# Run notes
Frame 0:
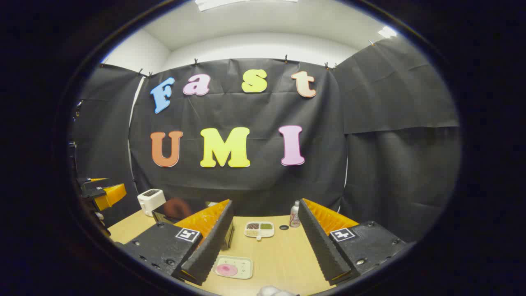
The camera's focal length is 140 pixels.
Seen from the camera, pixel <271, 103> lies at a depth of 94.3 cm.
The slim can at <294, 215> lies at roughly 63.9 cm from the camera.
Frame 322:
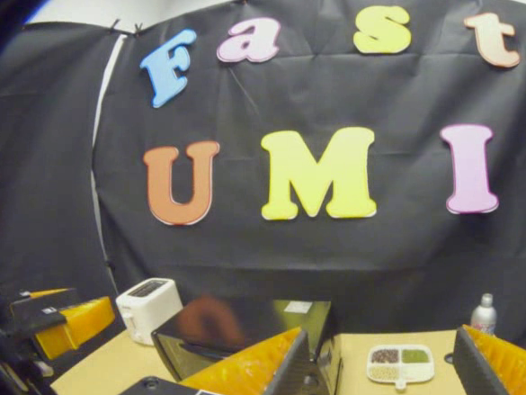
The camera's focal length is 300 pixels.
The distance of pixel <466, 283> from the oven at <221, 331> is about 72.6 cm.
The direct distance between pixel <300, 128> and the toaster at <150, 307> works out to 79.2 cm.
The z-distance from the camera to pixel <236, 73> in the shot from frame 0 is 93.1 cm.
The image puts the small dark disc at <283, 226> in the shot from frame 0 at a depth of 64.3 cm.
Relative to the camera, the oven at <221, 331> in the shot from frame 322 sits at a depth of 51.2 cm.
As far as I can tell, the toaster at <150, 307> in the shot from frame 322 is 81.1 cm from the camera.
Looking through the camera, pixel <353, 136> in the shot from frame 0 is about 84.6 cm away.
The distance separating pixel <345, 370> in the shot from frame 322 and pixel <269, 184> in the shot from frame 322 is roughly 63.2 cm.
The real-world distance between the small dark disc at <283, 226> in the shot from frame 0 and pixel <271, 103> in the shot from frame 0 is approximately 95.8 cm.
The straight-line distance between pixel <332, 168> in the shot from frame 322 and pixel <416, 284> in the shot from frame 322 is 48.5 cm.
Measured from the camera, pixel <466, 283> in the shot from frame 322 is 68.6 cm away.
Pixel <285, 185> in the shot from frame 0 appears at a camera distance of 91.8 cm.
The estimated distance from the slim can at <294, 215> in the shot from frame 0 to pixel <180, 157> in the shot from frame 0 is 84.1 cm.
